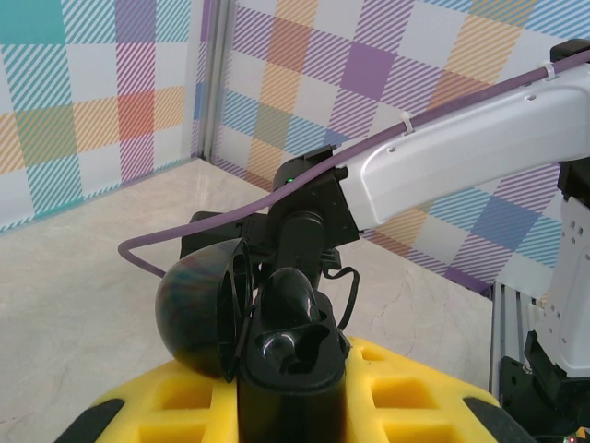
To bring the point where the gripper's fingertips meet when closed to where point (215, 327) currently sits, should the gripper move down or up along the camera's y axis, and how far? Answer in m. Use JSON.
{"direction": "up", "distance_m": 0.017}

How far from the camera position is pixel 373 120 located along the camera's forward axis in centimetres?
72.8

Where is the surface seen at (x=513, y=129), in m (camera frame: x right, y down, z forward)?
(0.149, -0.062, 0.239)

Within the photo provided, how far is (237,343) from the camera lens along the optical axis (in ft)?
0.257

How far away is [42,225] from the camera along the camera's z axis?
0.571 metres

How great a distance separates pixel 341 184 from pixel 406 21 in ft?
1.710

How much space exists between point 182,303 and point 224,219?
0.769 feet

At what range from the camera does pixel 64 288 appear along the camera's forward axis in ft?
1.580

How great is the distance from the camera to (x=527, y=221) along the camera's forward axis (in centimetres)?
66.7

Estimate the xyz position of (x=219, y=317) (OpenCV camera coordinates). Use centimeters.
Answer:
(-1.3, 1.7, 6.7)

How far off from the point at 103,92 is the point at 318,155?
504mm

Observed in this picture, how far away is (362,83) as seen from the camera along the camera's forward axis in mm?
710

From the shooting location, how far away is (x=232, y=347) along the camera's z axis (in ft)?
0.246

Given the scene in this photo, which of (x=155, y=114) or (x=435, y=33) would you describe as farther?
(x=155, y=114)

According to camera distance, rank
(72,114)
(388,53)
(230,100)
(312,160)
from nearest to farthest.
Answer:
(312,160), (72,114), (388,53), (230,100)

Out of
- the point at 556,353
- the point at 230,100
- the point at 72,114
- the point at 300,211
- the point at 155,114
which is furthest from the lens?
the point at 230,100

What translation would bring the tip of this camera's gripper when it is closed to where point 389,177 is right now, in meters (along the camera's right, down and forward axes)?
(0.071, -0.067, 0.167)

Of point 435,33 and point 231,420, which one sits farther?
point 435,33

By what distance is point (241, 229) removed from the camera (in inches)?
12.28

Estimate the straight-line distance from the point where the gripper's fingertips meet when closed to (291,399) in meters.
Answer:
0.031

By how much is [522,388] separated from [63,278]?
2.154 feet

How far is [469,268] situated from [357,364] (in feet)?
2.519

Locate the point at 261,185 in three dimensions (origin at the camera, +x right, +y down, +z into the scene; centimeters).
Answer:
(-7.2, -9.6, 92.4)

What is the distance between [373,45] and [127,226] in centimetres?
55.2

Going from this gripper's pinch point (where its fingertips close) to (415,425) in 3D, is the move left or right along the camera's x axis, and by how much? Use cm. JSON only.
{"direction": "right", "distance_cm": 2.0}

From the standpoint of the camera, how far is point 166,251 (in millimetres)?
587

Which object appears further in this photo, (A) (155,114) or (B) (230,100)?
(B) (230,100)
